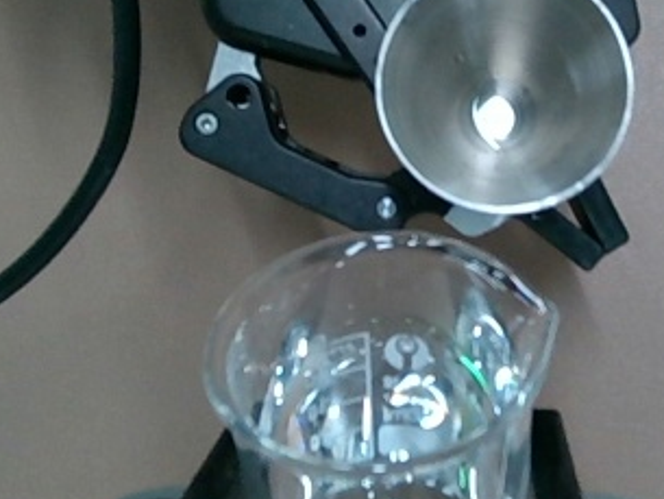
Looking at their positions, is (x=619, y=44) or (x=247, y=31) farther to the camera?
(x=247, y=31)

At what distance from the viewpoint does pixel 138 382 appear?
310 millimetres

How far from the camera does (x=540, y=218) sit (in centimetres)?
19.7

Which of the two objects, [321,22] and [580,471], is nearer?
[321,22]

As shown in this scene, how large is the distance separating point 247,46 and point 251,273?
0.396ft

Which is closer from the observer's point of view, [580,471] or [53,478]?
[580,471]

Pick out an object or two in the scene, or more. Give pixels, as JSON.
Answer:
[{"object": "clear glass cup", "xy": [384, 463]}]

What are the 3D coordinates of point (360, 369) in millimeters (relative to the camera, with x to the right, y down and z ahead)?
(5, 19, 139)

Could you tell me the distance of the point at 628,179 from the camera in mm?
270

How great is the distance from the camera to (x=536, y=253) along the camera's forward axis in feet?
0.909

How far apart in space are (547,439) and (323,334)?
42 millimetres

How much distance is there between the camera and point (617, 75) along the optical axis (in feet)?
0.466

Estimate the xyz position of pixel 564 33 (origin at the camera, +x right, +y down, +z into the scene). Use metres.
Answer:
(0.043, -0.040, 0.149)

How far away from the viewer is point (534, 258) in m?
0.277

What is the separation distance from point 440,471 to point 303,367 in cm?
2.8

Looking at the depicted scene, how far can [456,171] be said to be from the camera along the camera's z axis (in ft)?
0.529

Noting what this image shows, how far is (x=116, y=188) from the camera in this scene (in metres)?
0.313
